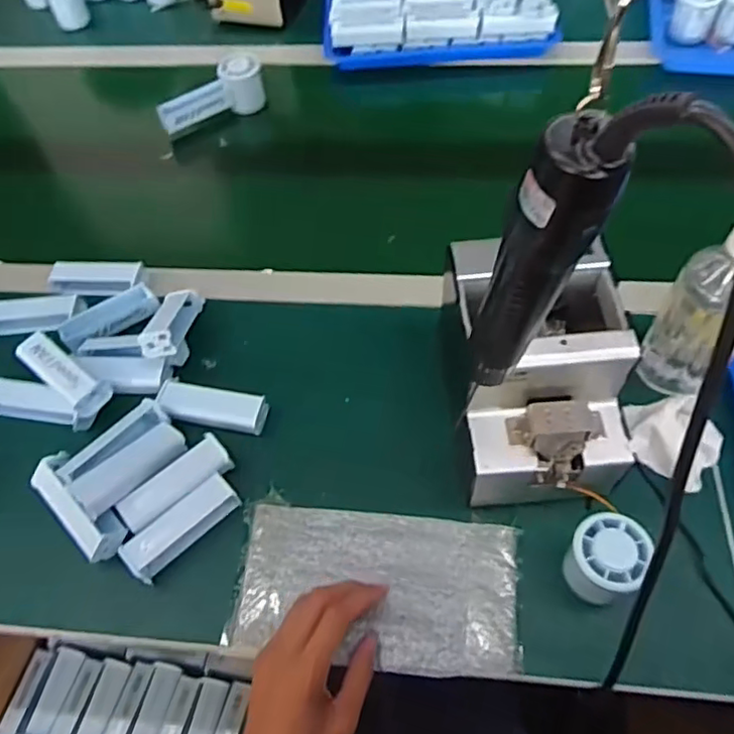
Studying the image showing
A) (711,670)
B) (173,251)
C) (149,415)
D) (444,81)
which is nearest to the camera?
(711,670)

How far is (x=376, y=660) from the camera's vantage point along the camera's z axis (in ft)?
1.58

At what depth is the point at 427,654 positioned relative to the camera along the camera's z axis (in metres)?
0.48

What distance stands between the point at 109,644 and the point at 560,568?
0.62m

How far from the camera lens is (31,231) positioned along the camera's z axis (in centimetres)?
193.2

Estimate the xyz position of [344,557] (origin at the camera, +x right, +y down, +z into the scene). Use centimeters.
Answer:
(-1.9, 16.2, 52.6)

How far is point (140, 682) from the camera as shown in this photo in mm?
794

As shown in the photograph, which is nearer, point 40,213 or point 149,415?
point 149,415

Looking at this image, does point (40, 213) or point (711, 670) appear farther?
point (40, 213)

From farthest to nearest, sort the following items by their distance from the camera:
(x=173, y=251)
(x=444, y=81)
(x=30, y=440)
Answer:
1. (x=173, y=251)
2. (x=444, y=81)
3. (x=30, y=440)

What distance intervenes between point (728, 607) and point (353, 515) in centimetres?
31.0

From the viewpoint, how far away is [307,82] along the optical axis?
3.480 ft

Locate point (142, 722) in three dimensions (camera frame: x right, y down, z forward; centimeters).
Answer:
(-27.9, 44.2, 76.9)

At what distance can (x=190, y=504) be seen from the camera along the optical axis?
544mm

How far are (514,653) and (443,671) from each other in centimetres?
5.7

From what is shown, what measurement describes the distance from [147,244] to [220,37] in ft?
4.03

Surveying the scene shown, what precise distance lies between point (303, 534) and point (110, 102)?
1.55 meters

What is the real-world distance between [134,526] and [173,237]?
1.80m

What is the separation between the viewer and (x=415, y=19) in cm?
88.6

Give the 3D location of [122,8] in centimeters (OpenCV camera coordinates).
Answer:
(-42.7, -62.6, 108.1)

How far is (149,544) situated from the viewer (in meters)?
0.53

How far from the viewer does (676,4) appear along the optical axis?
2.814ft

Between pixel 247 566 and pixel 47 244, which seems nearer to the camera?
pixel 247 566
